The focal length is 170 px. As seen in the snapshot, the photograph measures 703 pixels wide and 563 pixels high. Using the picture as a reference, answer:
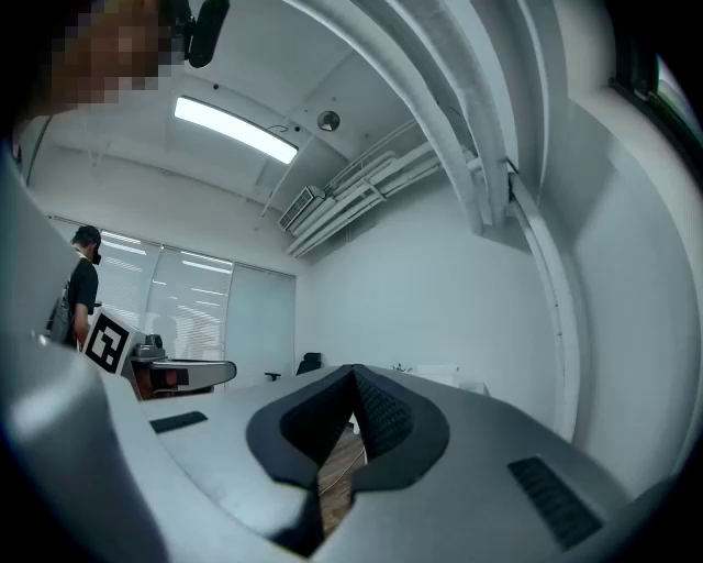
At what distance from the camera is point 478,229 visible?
47.20 inches

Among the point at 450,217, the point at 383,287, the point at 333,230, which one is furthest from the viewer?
the point at 333,230

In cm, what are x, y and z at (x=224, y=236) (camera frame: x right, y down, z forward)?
(-204.5, -68.8, 221.4)

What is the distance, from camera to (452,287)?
137.3 cm

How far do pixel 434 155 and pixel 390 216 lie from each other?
900 millimetres

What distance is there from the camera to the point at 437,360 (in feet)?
4.307

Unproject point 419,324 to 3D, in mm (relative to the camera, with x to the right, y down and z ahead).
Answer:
(641, 436, 1522)

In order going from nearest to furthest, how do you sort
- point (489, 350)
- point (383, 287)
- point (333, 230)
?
point (489, 350)
point (383, 287)
point (333, 230)

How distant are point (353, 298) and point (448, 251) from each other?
1312 millimetres

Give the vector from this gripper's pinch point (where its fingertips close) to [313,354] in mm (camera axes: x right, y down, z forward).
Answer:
(-623, 1136, 2375)

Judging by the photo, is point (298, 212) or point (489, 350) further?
point (298, 212)

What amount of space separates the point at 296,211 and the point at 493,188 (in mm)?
2220

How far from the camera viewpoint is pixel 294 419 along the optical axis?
0.198ft

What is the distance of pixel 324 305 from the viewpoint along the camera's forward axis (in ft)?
8.744

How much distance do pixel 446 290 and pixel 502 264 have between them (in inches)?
21.17

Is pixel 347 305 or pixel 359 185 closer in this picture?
pixel 359 185

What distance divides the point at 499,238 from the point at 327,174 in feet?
7.654

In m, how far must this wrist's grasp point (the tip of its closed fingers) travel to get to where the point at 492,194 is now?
1.328

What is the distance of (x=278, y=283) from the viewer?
271.1 cm

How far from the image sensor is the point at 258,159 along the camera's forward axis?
6.147 feet

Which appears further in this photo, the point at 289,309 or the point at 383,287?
the point at 289,309

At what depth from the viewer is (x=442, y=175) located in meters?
1.624

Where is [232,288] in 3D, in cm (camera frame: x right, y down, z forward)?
(-179.8, 12.7, 215.4)

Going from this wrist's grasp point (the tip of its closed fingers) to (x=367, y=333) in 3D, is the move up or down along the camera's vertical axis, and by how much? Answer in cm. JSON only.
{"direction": "down", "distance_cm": 59.3}

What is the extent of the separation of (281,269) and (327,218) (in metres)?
1.296

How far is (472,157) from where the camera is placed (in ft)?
3.466

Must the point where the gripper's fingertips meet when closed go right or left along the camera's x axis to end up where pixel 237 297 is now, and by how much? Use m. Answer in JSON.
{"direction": "left", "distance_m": 1.714}
